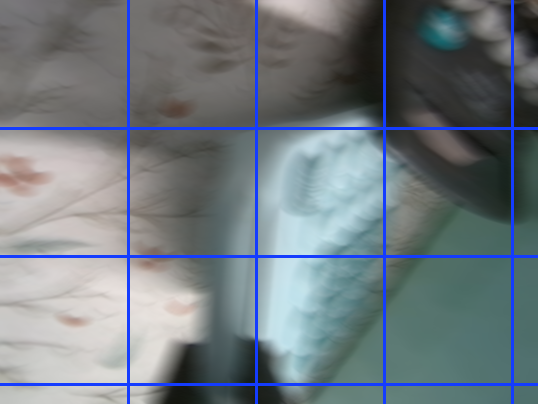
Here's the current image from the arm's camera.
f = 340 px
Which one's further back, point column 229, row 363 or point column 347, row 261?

It would be point column 347, row 261.

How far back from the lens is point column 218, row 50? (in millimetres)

About 114 millimetres.

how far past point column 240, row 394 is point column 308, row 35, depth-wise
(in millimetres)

Point column 308, row 35 is 43 millimetres farther back.

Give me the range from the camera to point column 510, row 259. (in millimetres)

Maybe 204 millimetres.

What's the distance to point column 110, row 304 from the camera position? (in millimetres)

It's 146 millimetres away.

